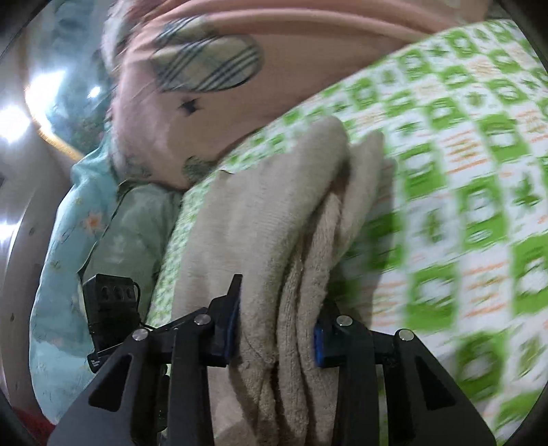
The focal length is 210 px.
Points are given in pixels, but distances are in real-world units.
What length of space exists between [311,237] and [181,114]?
15.89 inches

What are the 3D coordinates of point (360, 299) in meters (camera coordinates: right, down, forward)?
(0.068, 0.055, 0.148)

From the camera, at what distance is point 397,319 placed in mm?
118

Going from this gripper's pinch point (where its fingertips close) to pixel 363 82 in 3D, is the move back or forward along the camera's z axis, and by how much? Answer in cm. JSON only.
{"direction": "forward", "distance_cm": 8.2}

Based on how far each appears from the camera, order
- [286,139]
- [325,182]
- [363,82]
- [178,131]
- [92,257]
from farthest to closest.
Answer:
[92,257], [178,131], [286,139], [363,82], [325,182]

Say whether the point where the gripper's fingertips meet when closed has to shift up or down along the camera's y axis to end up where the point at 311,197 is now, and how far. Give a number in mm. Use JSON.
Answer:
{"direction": "up", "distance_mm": 52}

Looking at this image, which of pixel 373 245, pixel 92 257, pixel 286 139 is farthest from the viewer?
pixel 92 257

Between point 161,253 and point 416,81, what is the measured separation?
0.75m

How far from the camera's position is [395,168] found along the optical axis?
0.15 metres

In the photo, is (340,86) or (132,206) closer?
(340,86)

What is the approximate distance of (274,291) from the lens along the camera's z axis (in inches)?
3.58

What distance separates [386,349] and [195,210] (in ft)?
1.74

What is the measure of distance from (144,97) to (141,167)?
12.31 inches

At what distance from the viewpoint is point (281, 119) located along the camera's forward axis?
33.3cm

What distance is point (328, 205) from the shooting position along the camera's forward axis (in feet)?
0.35

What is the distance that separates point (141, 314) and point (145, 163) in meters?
0.49

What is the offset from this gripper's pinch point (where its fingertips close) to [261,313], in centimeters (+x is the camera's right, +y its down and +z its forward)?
(-0.5, 0.0, -4.3)

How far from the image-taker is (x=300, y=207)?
10.0 cm

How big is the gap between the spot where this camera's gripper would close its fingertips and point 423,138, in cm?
17.1

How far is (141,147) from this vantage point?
0.48m

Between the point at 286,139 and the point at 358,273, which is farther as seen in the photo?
the point at 286,139

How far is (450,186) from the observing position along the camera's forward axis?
11.0 cm

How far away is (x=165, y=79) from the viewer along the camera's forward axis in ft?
0.94

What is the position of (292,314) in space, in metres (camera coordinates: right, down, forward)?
(0.009, 0.038, 0.088)

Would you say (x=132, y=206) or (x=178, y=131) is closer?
(x=178, y=131)

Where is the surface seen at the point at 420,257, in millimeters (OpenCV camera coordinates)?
(104, 20, 121)
